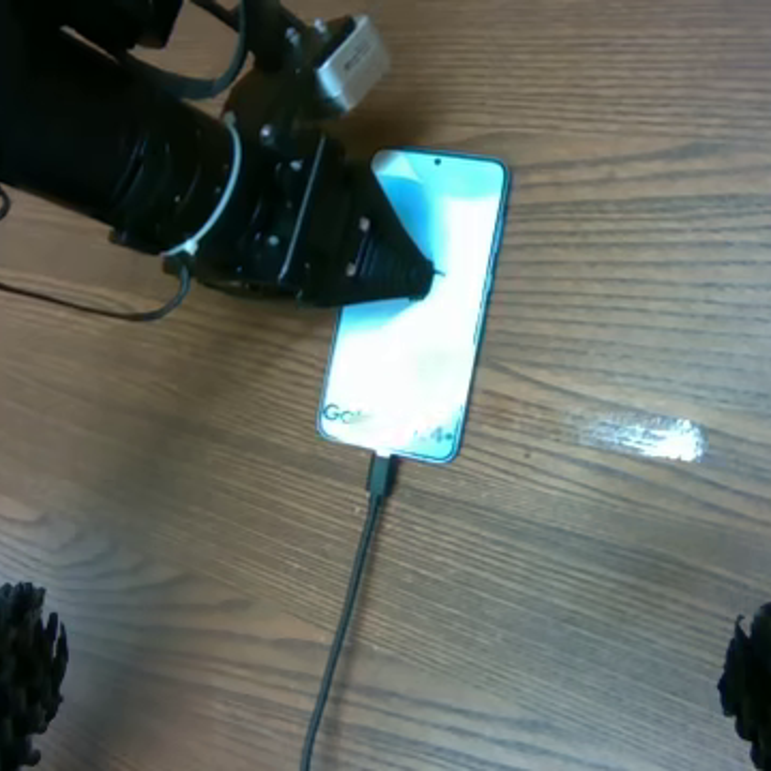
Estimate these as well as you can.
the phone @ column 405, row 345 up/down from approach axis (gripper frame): 0.065 meters down
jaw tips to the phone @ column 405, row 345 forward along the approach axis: 0.273 meters
